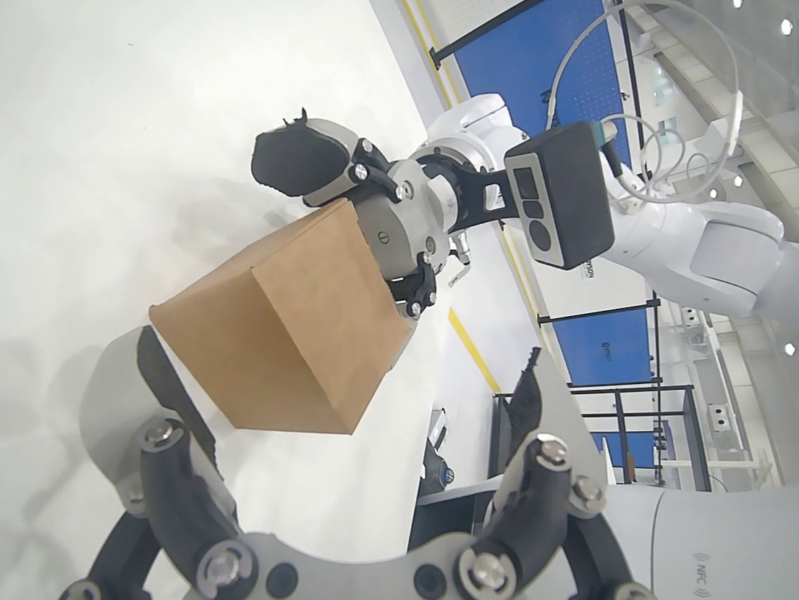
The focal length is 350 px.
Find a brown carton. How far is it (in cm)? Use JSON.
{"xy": [291, 334], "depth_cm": 12.9}
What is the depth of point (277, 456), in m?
0.22
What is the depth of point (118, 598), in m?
0.07
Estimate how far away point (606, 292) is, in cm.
366.2
